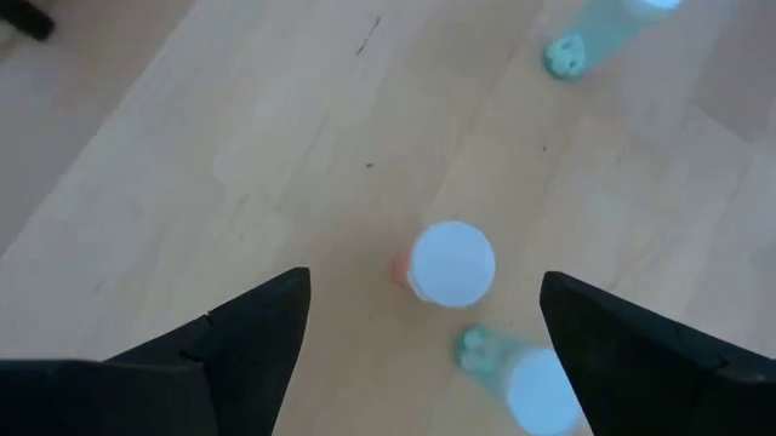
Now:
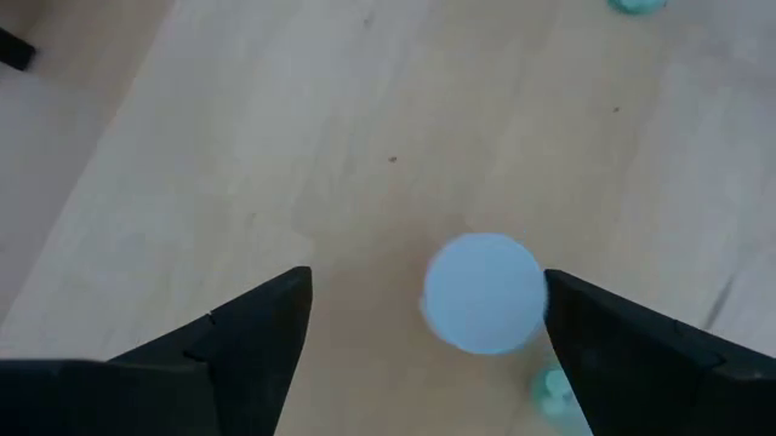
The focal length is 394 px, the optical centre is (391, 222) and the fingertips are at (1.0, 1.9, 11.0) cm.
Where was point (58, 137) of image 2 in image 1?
[65, 108]
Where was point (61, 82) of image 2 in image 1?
[71, 60]
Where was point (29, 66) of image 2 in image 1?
[48, 37]
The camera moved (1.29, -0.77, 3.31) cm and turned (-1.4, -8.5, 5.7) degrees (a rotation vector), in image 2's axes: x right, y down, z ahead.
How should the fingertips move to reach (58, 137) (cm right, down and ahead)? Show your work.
Same point in image 1: (65, 108)
Lens distortion: small
With the camera's turn undone = (65, 108) rotated by (1.4, 8.5, -5.7) degrees = (143, 137)
Shift in x = 143 - 58 = 85 px
Pixels from centre = 143 - 391 = -248 px
Depth = (focal length * move right - pixels from centre * move ahead) / shift = (394 * 1.29 - (-248) * 3.31) / 85 = (508.26 - (-820.88)) / 85 = 1329.14 / 85 = 15.6 cm
Right of the camera ≈ -13.4 cm
Down from the camera ≈ -3.4 cm
Offset = (right, down, depth) - fingertips = (-13.4, -3.4, 15.6) - (1.0, 1.9, 11.0) = (-14.4, -5.3, 4.6) cm
Would the fingertips close on that exact spot? no
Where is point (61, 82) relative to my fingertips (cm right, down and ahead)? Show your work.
Same point in image 1: (71, 60)
Lens distortion: small
With the camera's turn undone = (71, 60) rotated by (1.4, 8.5, -5.7) degrees = (143, 93)
Shift in x = 143 - 61 = 82 px
Pixels from centre = 143 - 391 = -248 px
Depth = (focal length * move right - pixels from centre * move ahead) / shift = (394 * 1.29 - (-248) * 3.31) / 82 = (508.26 - (-820.88)) / 82 = 1329.14 / 82 = 16.2 cm
Right of the camera ≈ -13.8 cm
Down from the camera ≈ -5.8 cm
Offset = (right, down, depth) - fingertips = (-13.8, -5.8, 16.2) - (1.0, 1.9, 11.0) = (-14.8, -7.7, 5.2) cm
Would the fingertips close on that exact spot? no
